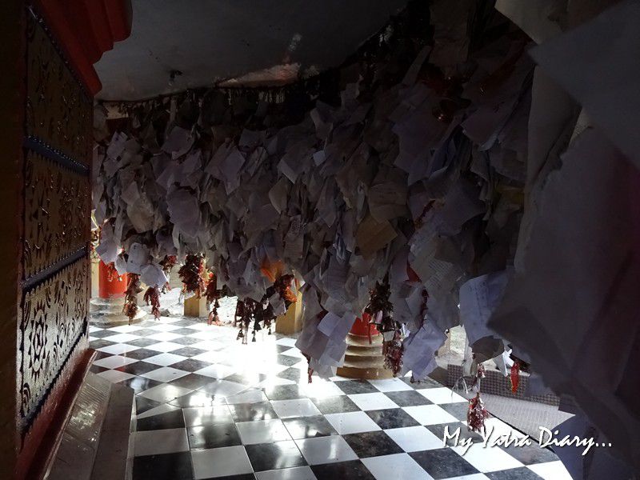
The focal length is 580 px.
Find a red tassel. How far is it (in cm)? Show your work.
Location: (132, 296)
Opposite edges: (129, 322), (134, 274)
Span in the image = sqrt((134 - 129)^2 + (322 - 274)^2) = 48 px
True span ≈ 38.0 cm
Distance from the camera = focal length * true span / span in the image = 580 * 38.0 / 48 = 459.2 cm
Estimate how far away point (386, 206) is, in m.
2.88
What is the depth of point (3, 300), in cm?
217.8
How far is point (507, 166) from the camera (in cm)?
239.7
